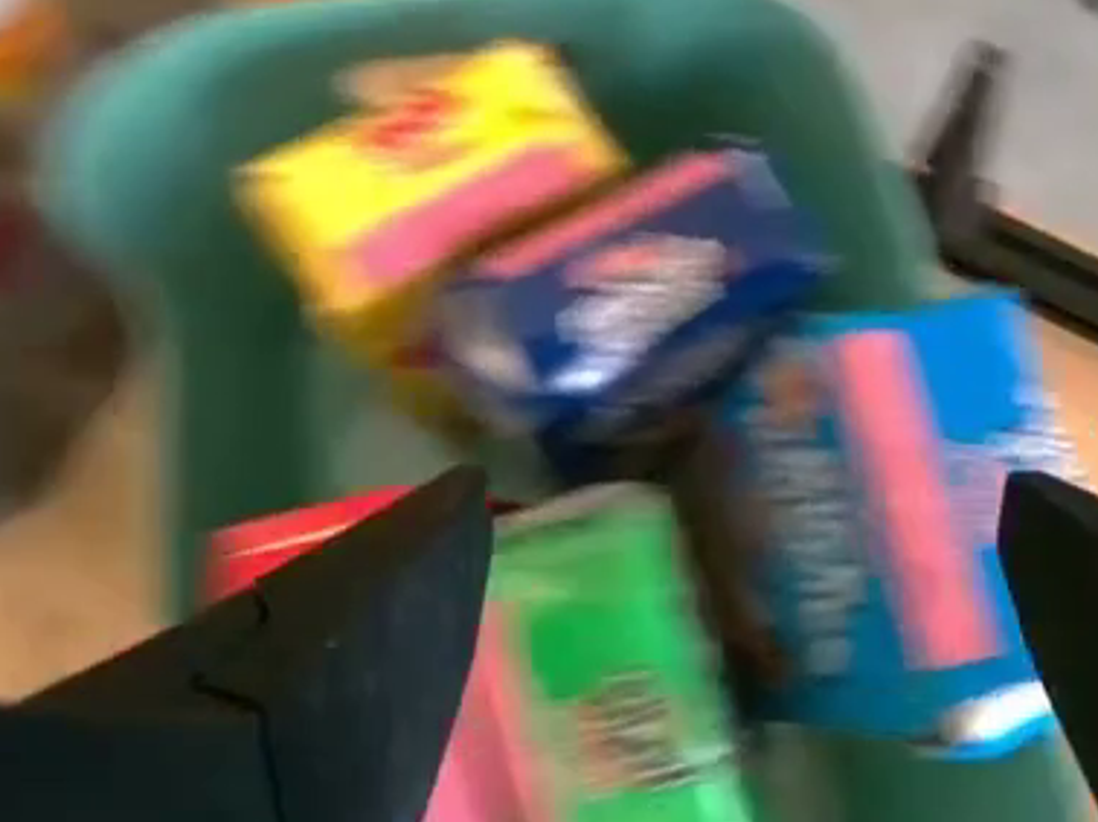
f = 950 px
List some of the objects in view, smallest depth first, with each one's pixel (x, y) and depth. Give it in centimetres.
blue box: [878, 451], 17.3 cm
blue box: [573, 335], 18.8 cm
yellow box: [364, 210], 20.1 cm

